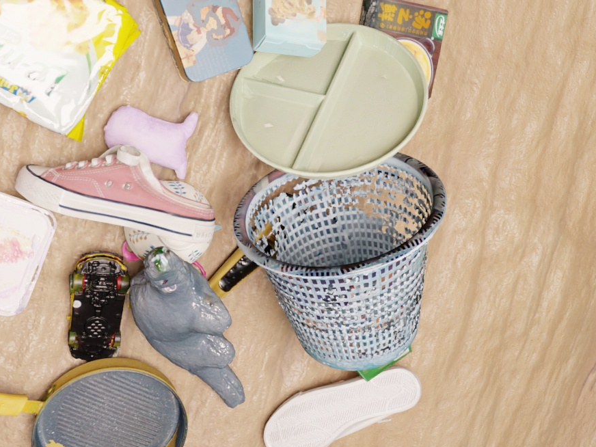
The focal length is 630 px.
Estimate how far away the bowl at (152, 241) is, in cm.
76.9
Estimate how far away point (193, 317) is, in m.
0.72
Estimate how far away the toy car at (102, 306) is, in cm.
78.5
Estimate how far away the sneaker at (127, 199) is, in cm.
69.7
